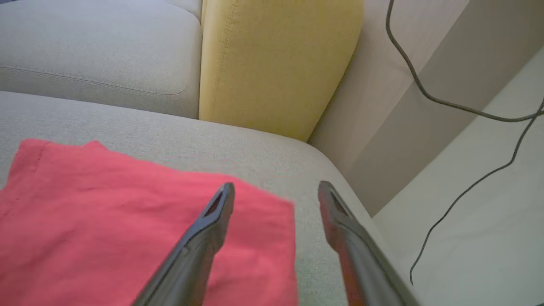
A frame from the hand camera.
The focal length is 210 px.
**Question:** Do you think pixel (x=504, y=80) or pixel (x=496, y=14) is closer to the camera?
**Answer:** pixel (x=496, y=14)

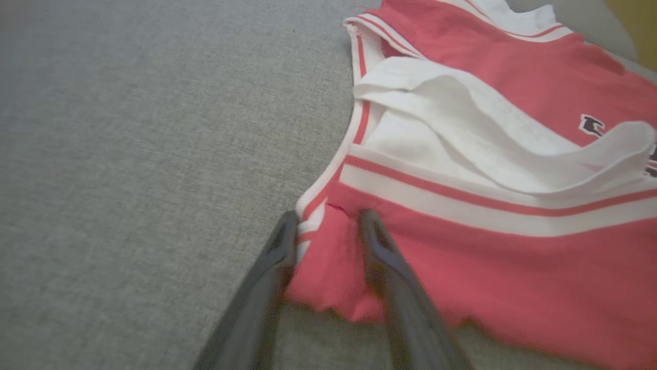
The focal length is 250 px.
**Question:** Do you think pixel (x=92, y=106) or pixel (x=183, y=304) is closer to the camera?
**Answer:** pixel (x=183, y=304)

